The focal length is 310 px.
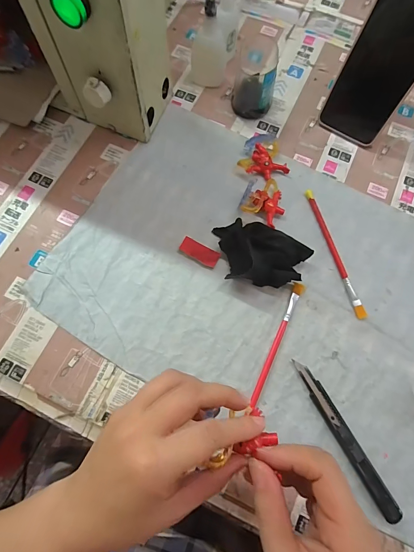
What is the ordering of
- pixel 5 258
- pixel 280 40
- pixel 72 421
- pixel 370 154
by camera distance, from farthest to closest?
pixel 280 40 > pixel 370 154 > pixel 5 258 > pixel 72 421

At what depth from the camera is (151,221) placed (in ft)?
1.15

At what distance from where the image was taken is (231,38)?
1.314 feet

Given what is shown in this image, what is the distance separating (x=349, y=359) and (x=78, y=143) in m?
0.40

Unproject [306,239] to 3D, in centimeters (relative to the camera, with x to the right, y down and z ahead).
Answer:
(11.1, -4.1, 34.8)

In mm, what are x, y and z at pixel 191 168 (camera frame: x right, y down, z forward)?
(-19, -129, 373)

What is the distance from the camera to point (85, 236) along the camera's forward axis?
343mm

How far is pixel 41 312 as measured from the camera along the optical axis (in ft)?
1.03

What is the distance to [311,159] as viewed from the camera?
384 millimetres

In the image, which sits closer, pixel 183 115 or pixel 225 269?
pixel 225 269

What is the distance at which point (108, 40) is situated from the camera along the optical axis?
27.3 cm

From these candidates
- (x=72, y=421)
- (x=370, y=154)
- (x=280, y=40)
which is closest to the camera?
(x=72, y=421)

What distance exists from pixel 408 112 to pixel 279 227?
25.0 centimetres

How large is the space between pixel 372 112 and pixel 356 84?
3.6 centimetres

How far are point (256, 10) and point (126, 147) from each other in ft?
0.99

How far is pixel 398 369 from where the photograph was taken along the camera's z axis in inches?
12.10

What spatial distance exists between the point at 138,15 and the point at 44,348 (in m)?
0.32

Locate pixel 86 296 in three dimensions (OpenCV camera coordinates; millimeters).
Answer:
(-125, 21, 321)

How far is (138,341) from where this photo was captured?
12.15 inches

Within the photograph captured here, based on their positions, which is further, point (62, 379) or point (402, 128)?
point (402, 128)

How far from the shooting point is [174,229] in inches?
13.79

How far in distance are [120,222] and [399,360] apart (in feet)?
1.07

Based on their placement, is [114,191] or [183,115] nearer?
[114,191]
